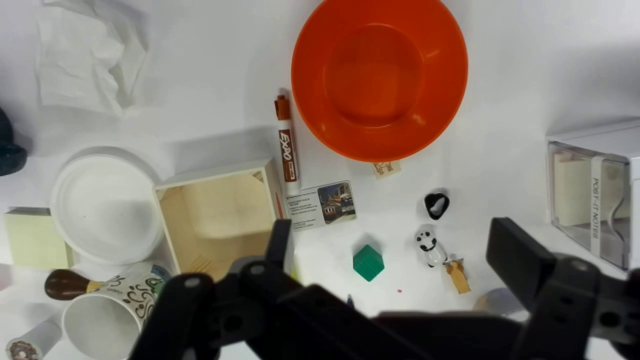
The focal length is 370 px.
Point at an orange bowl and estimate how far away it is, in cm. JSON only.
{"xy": [380, 75], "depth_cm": 42.7}
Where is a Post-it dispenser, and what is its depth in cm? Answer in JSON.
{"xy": [590, 200], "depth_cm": 34.8}
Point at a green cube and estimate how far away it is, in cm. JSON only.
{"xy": [368, 262], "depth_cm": 47.3}
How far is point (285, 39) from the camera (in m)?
0.425
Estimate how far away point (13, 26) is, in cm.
43.5
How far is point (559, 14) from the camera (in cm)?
40.2
